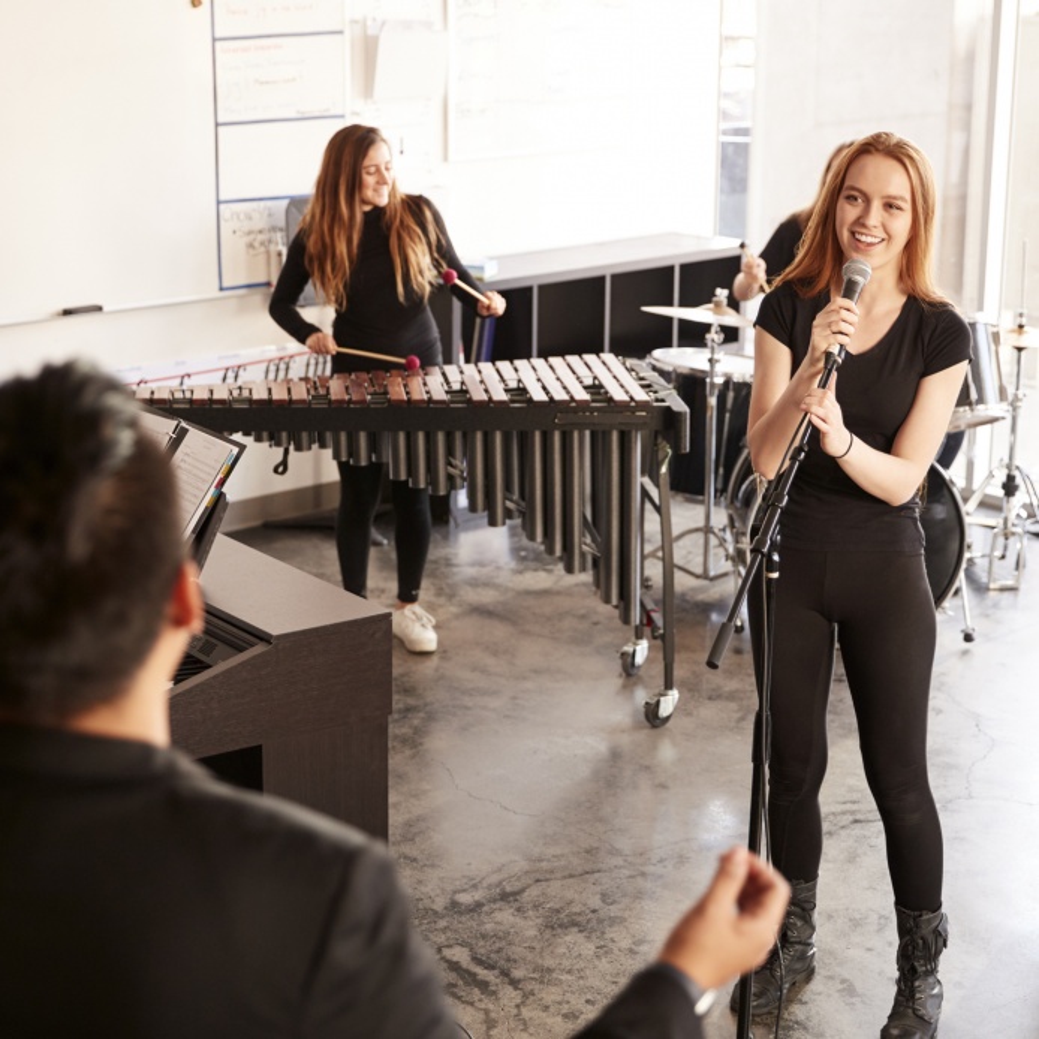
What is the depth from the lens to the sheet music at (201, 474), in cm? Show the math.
Edges: (221, 436), (184, 538)
Real size parallel to the image plane ≈ 18.7 cm
Apparent size = sqrt((221 - 184)^2 + (538 - 436)^2) = 109 px
Focal length ≈ 1550 px
Depth = focal length * real size / apparent size = 1550 * 18.7 / 109 = 265.9 cm
